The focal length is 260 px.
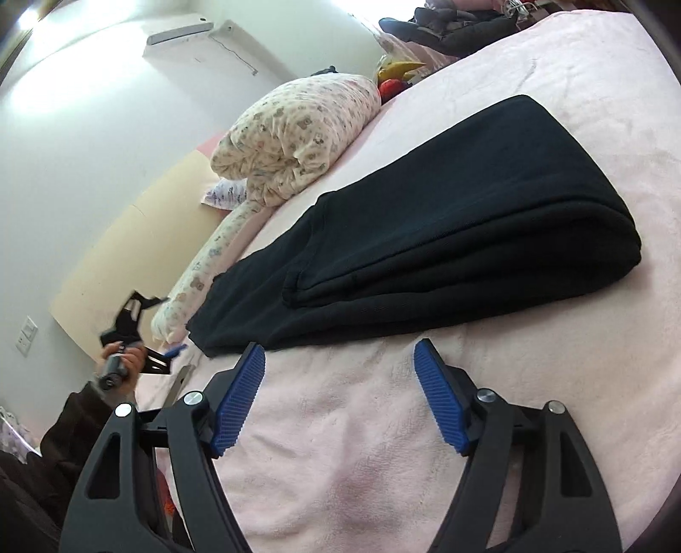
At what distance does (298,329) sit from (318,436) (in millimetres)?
93

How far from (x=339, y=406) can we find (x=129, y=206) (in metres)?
1.364

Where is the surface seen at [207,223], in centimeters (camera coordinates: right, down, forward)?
(-64.9, -26.0, 115.8)

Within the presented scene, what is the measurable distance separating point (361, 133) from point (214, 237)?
1.992 feet

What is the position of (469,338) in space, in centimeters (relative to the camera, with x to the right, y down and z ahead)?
(5.9, 2.8, 10.9)

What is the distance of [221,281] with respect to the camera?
0.505m

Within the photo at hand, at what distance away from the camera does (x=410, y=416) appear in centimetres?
10.2

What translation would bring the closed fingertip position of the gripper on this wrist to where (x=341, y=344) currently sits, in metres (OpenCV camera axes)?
(0.000, 0.009, 0.045)

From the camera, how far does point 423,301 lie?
0.433ft

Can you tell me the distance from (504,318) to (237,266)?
479mm

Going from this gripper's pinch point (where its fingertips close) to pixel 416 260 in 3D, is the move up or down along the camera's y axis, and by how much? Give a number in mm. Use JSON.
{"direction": "up", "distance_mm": 45}

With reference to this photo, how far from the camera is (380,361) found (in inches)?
5.49

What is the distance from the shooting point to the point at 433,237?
129mm

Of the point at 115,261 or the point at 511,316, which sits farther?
the point at 115,261

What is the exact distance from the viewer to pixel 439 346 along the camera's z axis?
119 mm

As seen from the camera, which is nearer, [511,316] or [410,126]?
[511,316]

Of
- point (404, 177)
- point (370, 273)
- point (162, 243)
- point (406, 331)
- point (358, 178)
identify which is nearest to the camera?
point (406, 331)

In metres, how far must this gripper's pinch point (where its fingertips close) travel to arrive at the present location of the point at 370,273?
0.056

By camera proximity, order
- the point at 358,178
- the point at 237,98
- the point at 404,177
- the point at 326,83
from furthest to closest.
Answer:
the point at 237,98 > the point at 326,83 > the point at 358,178 > the point at 404,177

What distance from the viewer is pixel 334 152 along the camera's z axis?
2.237 ft

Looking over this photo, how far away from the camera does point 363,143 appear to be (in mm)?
663

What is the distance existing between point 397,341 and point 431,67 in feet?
7.549

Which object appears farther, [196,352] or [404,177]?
[196,352]

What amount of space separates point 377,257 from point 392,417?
3.72 inches

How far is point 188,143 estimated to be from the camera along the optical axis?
127.8cm

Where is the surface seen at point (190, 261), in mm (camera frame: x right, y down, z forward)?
(-687, -70, 1068)

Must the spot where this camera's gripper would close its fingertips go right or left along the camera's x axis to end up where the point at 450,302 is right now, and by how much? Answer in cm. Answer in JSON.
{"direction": "right", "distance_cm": 5.3}
